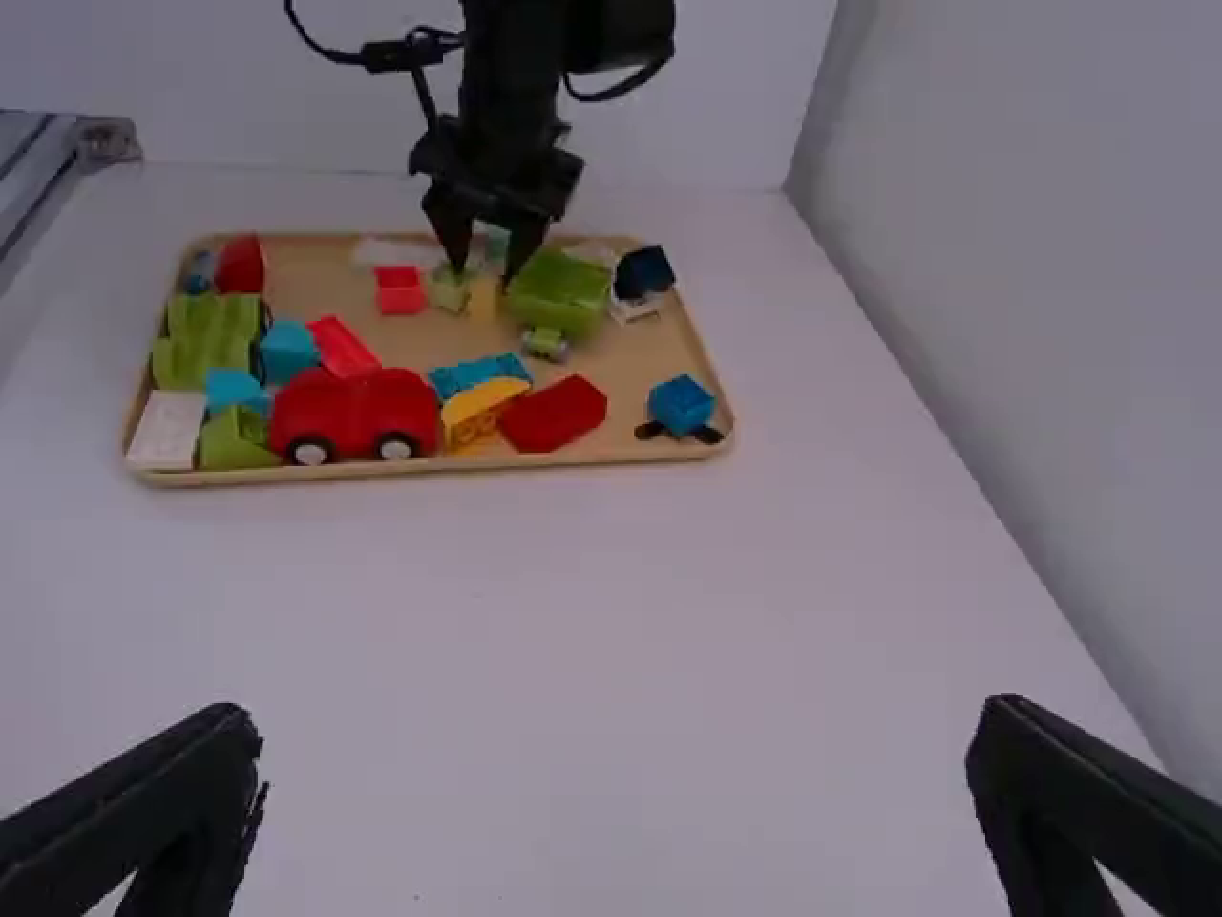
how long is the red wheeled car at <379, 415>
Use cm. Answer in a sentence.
The real-world length of the red wheeled car at <379, 415> comes to approximately 9.4 centimeters.
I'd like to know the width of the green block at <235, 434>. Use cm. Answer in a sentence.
The green block at <235, 434> has a width of 3.6 centimeters.
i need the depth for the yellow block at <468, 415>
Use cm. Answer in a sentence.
The distance between the camera and the yellow block at <468, 415> comes out to 45.0 centimeters.
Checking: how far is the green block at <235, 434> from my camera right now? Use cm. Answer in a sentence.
In this image, the depth of the green block at <235, 434> is roughly 41.8 centimeters.
